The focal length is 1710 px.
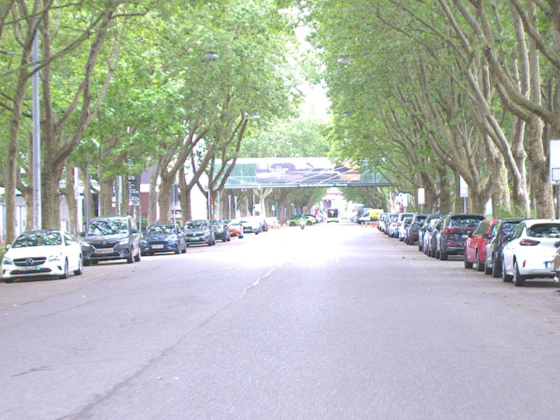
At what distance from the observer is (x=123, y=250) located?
201ft

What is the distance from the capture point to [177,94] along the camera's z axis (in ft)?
258

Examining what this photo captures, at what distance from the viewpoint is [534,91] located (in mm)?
60265

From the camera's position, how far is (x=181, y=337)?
21132 mm

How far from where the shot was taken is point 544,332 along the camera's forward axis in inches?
887

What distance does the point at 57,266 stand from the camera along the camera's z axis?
47455 millimetres

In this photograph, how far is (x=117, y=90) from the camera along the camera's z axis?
7981 cm

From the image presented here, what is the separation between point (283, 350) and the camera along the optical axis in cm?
1917

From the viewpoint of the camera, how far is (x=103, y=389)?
15.0 m
